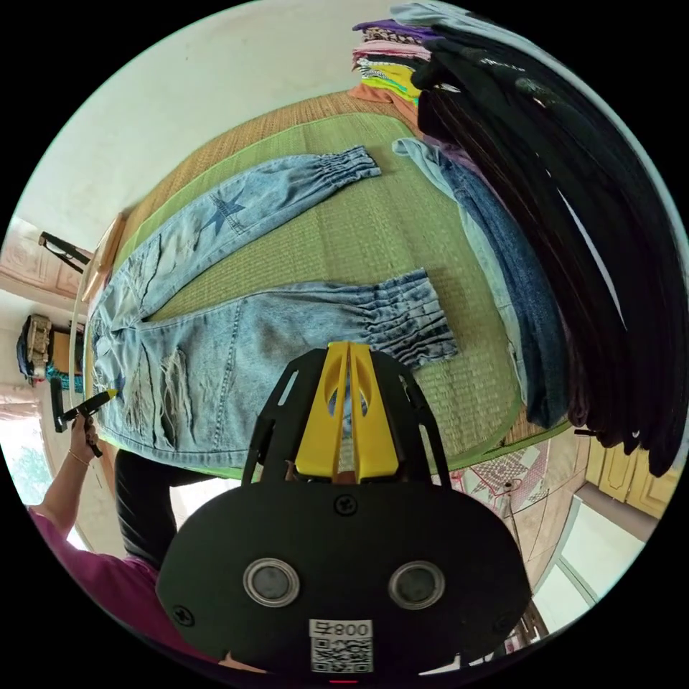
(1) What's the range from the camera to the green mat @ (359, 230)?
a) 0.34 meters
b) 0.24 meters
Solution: b) 0.24 meters
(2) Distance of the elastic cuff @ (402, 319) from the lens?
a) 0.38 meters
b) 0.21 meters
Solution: b) 0.21 meters
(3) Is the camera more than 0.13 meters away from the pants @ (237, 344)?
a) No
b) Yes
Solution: b) Yes
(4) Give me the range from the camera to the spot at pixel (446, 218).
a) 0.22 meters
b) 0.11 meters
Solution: a) 0.22 meters
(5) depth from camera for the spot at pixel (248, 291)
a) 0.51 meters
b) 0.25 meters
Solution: b) 0.25 meters
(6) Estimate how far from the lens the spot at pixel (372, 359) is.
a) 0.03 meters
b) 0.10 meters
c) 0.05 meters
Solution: b) 0.10 meters
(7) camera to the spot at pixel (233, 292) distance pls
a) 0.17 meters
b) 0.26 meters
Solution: b) 0.26 meters
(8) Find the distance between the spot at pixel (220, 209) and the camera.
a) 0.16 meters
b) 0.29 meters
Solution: b) 0.29 meters
